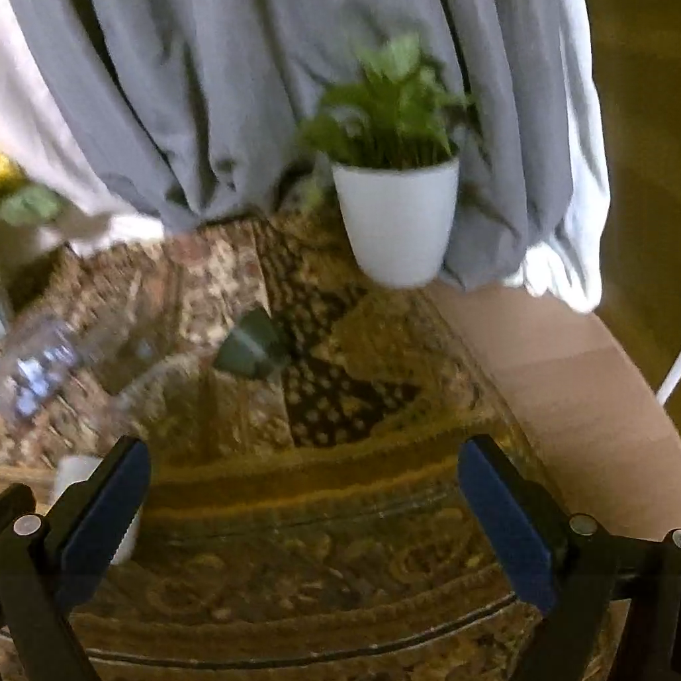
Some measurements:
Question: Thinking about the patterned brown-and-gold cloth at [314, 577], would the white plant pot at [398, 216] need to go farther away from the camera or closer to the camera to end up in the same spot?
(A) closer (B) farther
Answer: A

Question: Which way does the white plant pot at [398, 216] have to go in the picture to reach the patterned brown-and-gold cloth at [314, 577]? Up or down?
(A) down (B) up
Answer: A

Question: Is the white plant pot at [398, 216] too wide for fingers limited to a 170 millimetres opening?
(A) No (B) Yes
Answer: A

